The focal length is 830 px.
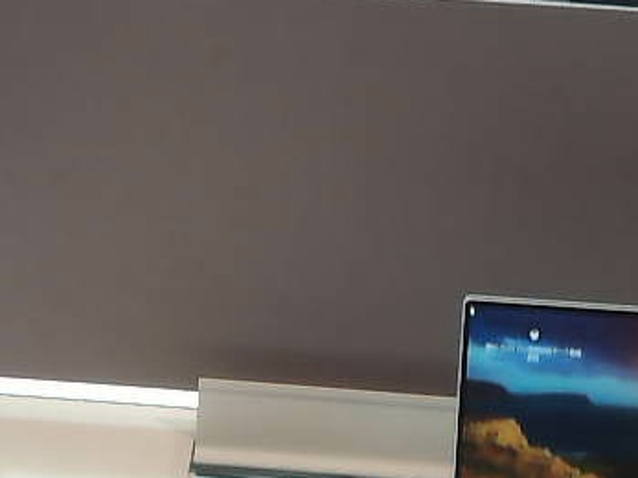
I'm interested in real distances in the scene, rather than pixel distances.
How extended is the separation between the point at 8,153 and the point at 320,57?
0.788 feet

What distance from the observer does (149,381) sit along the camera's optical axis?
67.2cm

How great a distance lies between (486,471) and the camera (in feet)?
1.60

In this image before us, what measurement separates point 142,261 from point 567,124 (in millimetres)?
327

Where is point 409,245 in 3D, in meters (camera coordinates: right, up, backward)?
(0.068, -0.005, -0.638)

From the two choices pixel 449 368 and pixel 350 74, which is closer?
pixel 350 74

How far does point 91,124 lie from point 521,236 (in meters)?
0.33

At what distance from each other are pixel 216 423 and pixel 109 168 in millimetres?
213

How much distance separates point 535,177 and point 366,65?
0.488 ft

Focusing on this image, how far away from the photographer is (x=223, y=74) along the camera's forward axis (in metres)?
0.59

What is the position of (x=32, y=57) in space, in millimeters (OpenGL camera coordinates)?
(-204, 129, -584)

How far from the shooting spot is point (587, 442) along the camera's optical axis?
49.4 cm

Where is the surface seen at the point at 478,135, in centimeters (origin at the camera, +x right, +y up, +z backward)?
(11.4, 7.4, -61.2)

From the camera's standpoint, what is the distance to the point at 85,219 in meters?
0.62

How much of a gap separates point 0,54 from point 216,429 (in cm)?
32.2

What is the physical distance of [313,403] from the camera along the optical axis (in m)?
0.65

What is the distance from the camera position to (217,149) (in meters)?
0.61

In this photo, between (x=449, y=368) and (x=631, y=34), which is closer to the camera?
(x=631, y=34)

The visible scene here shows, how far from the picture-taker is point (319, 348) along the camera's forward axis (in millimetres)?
665

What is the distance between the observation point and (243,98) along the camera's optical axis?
1.960ft
